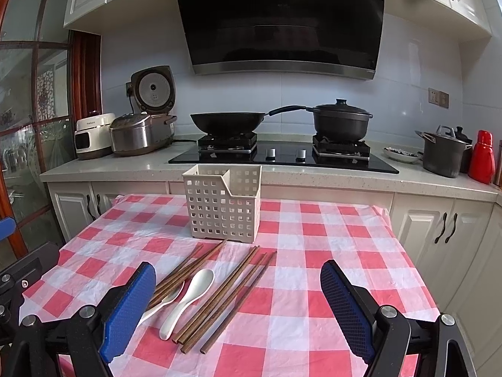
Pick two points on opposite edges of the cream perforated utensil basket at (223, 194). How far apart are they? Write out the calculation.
True size: about 15.0 cm
Opposite edges: (187, 201), (260, 204)
Size in the image = sqrt((260 - 187)^2 + (204 - 201)^2) = 73 px
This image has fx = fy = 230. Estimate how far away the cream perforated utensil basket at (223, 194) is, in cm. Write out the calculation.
Depth = focal length * true size / size in the image = 230 * 15.0 / 73 = 47.3 cm
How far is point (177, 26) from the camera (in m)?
0.994
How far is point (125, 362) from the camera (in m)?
0.223
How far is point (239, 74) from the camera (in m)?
1.077
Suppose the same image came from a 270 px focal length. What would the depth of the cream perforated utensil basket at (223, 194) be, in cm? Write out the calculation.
Depth = focal length * true size / size in the image = 270 * 15.0 / 73 = 55.5 cm
